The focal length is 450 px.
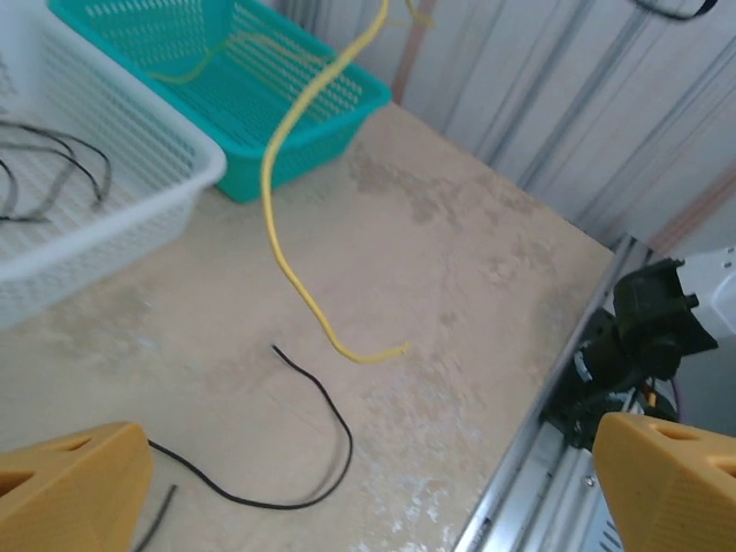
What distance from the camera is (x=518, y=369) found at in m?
0.487

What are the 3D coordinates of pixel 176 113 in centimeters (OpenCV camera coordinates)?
(-18.3, -15.6, 43.5)

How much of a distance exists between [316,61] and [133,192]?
30.6 centimetres

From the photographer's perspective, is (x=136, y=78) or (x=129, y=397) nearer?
(x=129, y=397)

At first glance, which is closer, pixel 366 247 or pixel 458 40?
pixel 366 247

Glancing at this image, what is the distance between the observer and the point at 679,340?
393 millimetres

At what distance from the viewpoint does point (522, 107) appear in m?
0.723

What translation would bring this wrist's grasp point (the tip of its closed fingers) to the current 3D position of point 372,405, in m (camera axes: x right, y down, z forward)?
(0.007, 0.088, 0.322)

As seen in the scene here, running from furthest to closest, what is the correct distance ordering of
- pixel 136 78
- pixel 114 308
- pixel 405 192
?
pixel 405 192, pixel 136 78, pixel 114 308

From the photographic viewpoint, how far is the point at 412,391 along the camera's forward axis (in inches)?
17.15

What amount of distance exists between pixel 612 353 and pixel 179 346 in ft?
1.371

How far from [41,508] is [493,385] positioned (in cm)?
44.8

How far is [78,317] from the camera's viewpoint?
1.286 ft

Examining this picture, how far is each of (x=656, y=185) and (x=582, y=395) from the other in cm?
38.2

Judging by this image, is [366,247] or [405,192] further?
[405,192]

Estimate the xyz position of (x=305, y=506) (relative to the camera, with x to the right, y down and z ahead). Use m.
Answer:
(-0.045, 0.179, 0.342)

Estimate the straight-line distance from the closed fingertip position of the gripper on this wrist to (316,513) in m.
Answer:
0.298

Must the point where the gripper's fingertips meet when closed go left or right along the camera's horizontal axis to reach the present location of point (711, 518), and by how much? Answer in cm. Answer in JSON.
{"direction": "right", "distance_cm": 4.9}

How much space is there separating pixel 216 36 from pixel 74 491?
0.758m

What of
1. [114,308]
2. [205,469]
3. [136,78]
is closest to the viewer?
[205,469]

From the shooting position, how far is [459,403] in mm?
442

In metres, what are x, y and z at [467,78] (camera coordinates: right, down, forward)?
(0.176, -0.329, 0.755)

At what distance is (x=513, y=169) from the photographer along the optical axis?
783 millimetres

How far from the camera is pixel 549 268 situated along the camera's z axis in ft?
2.002

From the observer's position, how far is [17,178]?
0.457 m

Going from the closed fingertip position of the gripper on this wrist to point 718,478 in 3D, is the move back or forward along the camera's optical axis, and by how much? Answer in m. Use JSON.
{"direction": "back", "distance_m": 0.030}

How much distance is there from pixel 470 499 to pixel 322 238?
0.312 meters
